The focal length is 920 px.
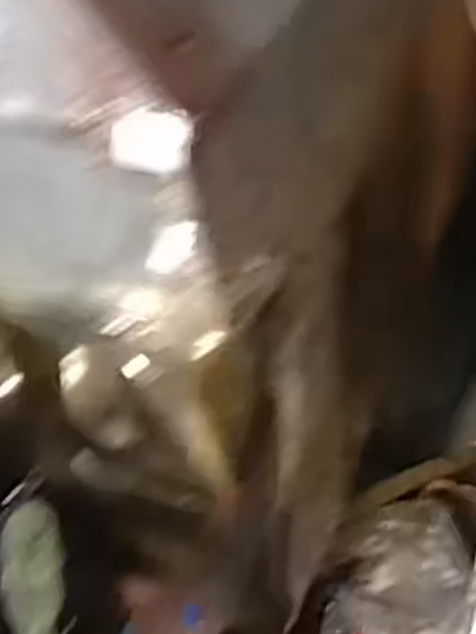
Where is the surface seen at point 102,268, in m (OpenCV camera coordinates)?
(-0.079, -0.029, 0.540)

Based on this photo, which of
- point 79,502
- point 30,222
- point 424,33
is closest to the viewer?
point 30,222

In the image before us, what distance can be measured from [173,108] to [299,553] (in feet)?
1.529

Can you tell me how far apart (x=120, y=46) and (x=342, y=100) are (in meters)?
0.239

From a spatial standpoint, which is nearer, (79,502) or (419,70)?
(79,502)

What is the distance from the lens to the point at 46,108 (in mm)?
471

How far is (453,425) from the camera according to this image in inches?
56.39

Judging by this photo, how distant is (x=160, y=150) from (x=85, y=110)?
47mm

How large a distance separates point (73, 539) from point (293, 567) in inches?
7.26

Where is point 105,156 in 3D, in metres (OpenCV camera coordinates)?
(-0.067, -0.083, 0.469)

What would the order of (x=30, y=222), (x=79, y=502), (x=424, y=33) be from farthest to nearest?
(x=424, y=33) → (x=79, y=502) → (x=30, y=222)

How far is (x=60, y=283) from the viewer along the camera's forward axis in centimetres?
57.0

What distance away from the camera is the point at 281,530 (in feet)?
2.519

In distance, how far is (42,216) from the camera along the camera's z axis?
52.6 cm

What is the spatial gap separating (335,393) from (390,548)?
342 mm

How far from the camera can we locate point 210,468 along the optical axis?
63.7 centimetres

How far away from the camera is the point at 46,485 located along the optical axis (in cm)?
78.8

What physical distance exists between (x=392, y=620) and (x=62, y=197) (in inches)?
28.41

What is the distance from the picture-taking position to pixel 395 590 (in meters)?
1.053

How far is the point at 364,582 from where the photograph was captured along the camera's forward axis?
1.075 meters

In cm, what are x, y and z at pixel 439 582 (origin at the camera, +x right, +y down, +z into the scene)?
(22.7, 29.6, 104.0)

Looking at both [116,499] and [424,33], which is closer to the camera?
[116,499]
